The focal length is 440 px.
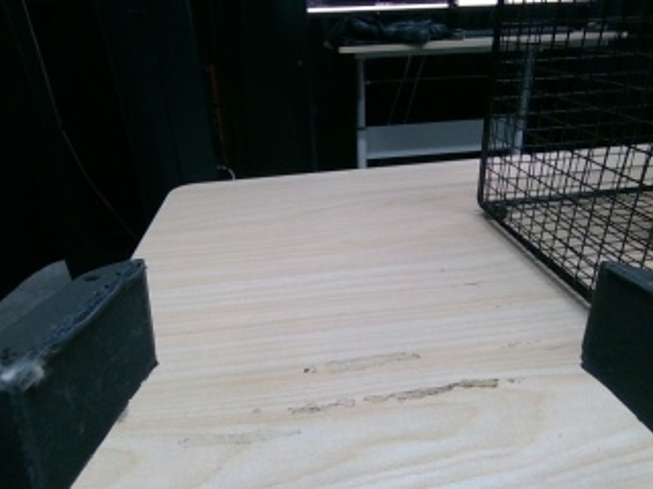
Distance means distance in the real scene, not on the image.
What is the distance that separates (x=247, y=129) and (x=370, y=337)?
143.2 centimetres

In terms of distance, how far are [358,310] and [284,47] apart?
141.2cm

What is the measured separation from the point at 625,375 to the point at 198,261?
29.3 centimetres

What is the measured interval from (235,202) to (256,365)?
0.242m

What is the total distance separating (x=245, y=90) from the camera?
1.505 metres

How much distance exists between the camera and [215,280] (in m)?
0.300

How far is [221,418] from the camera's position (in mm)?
190

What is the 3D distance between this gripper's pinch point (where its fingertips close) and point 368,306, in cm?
15.3

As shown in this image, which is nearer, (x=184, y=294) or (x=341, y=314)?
(x=341, y=314)

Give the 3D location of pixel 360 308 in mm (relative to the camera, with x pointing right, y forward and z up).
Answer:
(20, 260, -38)

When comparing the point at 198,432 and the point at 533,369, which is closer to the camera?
the point at 198,432

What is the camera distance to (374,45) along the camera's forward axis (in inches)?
64.77

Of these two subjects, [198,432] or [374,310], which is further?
[374,310]

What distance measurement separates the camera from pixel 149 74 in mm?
1186

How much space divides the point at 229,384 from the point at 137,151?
1.216m

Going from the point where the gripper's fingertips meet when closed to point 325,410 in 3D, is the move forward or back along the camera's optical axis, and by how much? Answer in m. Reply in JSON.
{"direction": "forward", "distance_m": 0.078}

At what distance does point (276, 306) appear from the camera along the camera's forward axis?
0.875ft

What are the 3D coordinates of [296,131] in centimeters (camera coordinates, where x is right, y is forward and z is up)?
(-10.6, 158.7, 40.7)

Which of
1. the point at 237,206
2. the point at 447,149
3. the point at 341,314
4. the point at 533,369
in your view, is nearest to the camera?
the point at 533,369

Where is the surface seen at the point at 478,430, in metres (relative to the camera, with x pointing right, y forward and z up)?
(0.061, 0.176, -0.075)

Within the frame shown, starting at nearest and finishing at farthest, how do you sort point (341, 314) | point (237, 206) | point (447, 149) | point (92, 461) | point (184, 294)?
1. point (92, 461)
2. point (341, 314)
3. point (184, 294)
4. point (237, 206)
5. point (447, 149)

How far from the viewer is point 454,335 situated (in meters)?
0.233

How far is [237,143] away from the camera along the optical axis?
1587 mm

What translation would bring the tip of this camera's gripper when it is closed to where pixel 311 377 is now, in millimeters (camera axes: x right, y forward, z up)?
(-18, 97, -57)

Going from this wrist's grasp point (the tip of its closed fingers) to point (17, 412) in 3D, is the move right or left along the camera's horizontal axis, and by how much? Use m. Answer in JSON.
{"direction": "left", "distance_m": 0.046}

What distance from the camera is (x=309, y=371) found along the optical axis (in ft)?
0.699

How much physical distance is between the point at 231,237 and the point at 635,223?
0.320 m
